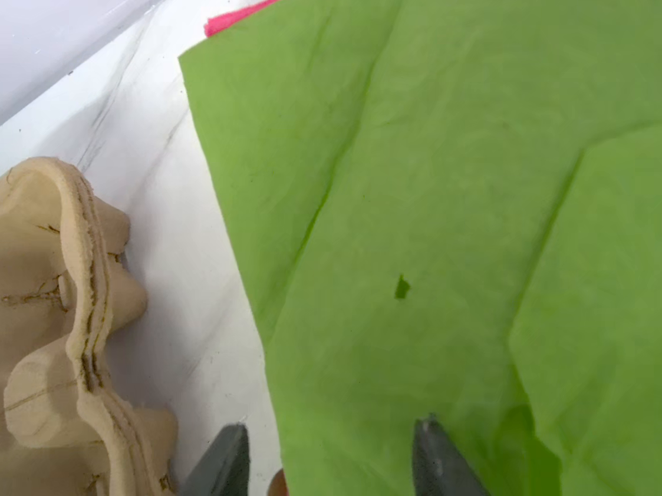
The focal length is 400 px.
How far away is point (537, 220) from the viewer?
108mm

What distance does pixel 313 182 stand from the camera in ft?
0.42

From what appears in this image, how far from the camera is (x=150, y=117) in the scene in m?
0.23

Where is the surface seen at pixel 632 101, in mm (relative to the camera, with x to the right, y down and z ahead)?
(77, -35, 100)

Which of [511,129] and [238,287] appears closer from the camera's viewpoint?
[511,129]

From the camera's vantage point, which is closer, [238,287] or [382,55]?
[382,55]

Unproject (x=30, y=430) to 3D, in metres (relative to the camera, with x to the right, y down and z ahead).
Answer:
(-0.133, 0.075, 0.180)

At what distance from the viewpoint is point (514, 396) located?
11.0cm

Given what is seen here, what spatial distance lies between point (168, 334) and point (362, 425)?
0.14 metres

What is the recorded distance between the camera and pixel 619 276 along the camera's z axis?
0.10 metres

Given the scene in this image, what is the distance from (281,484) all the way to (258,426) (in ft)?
0.22

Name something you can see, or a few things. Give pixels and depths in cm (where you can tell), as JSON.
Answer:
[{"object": "tan moulded-pulp cup carrier", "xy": [55, 340]}, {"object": "bare white marble tabletop", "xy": [196, 303], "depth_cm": 21.3}, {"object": "crumpled lime-green paper napkin", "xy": [563, 181], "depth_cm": 10.6}]

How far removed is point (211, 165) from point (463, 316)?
9.5 centimetres

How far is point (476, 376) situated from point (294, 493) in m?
0.06

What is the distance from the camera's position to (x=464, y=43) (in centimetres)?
11.1

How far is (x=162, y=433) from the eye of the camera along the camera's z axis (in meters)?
0.20

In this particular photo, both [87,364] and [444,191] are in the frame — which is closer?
[444,191]

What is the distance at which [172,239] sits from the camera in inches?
8.71
